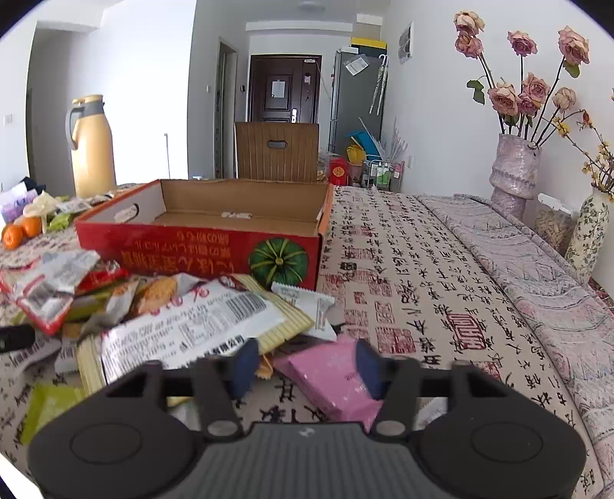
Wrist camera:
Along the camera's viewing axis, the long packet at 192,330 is 7.1 in out.
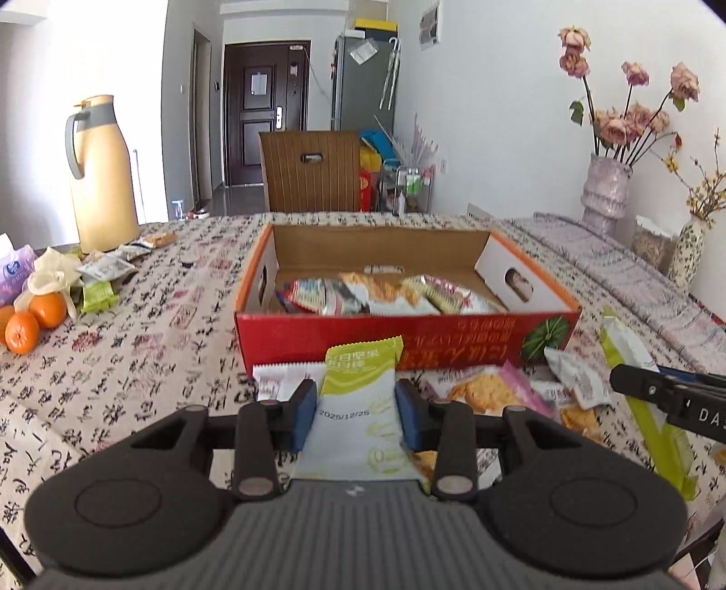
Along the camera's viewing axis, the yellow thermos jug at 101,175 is 18.4 in out.
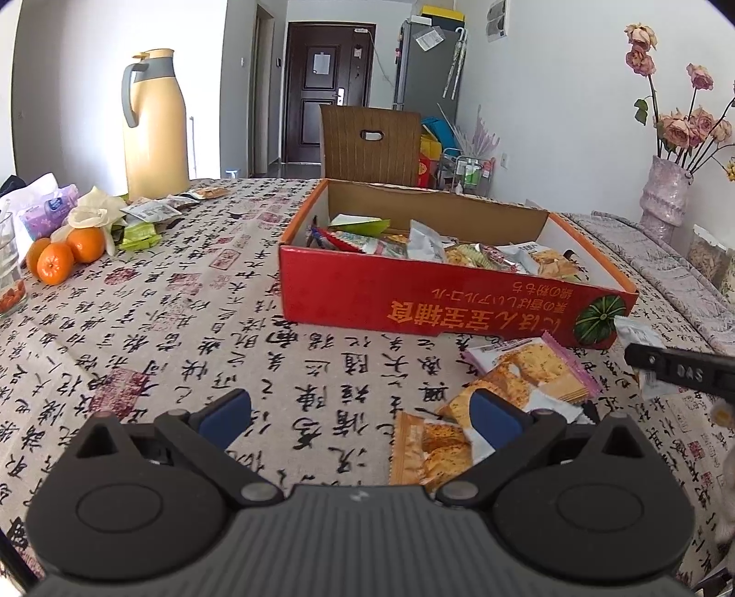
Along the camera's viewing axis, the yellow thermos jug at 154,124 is 19.4 in out.
